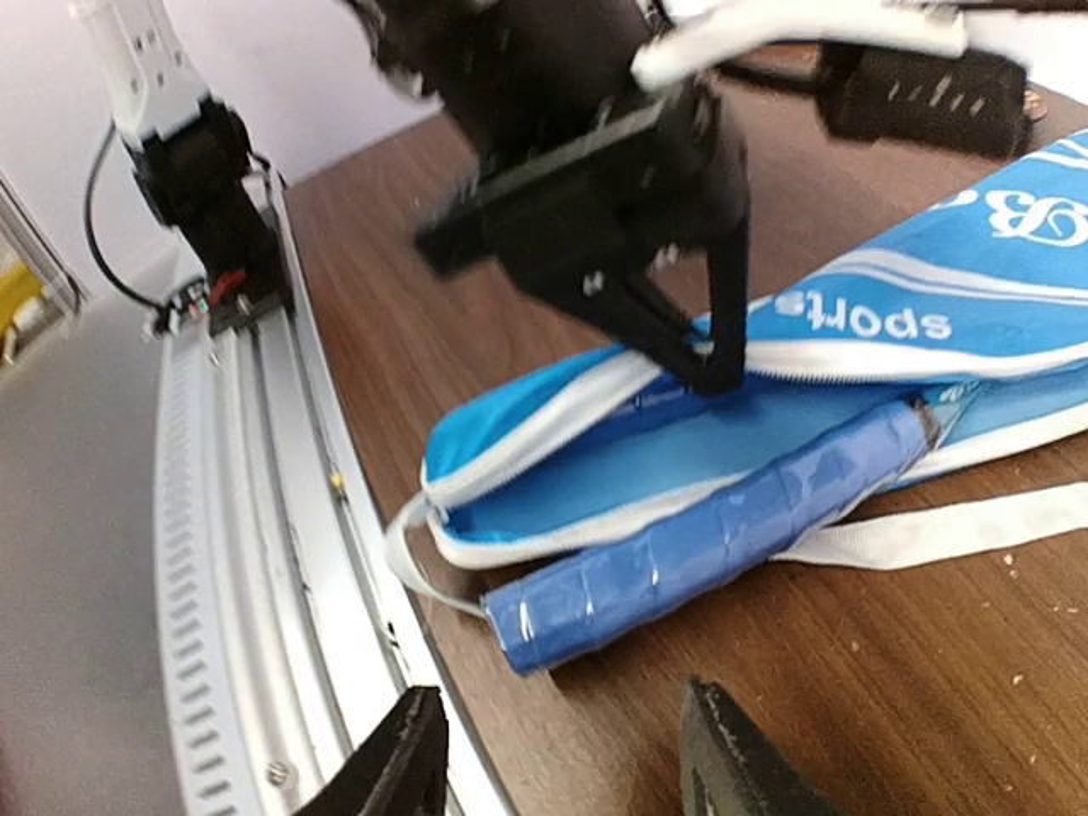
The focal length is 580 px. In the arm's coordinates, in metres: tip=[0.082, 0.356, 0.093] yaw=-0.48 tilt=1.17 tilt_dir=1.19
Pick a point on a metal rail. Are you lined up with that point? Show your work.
Metal rail: at (255, 561)
Going straight down, the gripper lands at: (626, 763)
Error right in the picture ≈ -0.160 m
Error up in the picture ≈ 0.084 m
Picture right, in the arm's axes = (cos(yaw), sin(yaw)) = (cos(-0.48), sin(-0.48)) = (0.887, -0.462)
Picture up, in the arm's axes = (-sin(yaw), cos(yaw)) = (0.462, 0.887)
Move = error right × picture right + error up × picture up = -0.160 × (0.887, -0.462) + 0.084 × (0.462, 0.887) = (-0.103, 0.148) m
Target = tip + move = (0.082, 0.356) + (-0.103, 0.148) = (-0.021, 0.504) m
Distance to move = √((-0.103)² + 0.148²) = 0.180 m
Lined up (within 0.02 m)? 0.180 ≥ 0.02, so no
